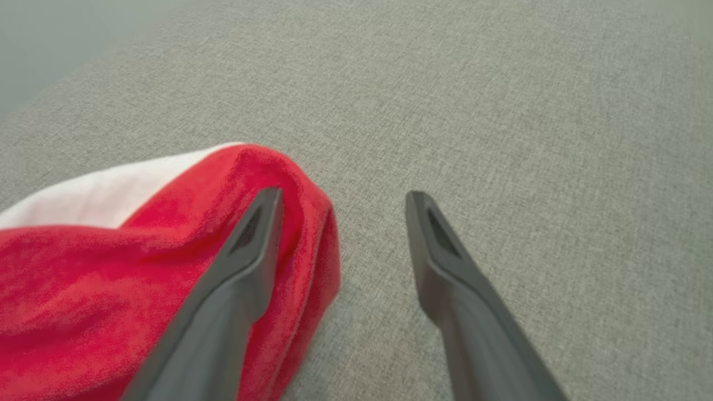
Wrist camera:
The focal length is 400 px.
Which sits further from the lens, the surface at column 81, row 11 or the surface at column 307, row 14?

The surface at column 81, row 11 is further away.

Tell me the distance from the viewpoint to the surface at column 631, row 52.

That's 10.0 in.

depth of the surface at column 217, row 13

The surface at column 217, row 13 sits about 12.0 in away.

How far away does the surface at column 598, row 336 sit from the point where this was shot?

It's roughly 5.9 in from the lens.

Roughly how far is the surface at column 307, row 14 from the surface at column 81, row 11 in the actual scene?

About 17.5 in.

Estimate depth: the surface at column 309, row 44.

Close to 10.2 in.

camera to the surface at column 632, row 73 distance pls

9.5 in.

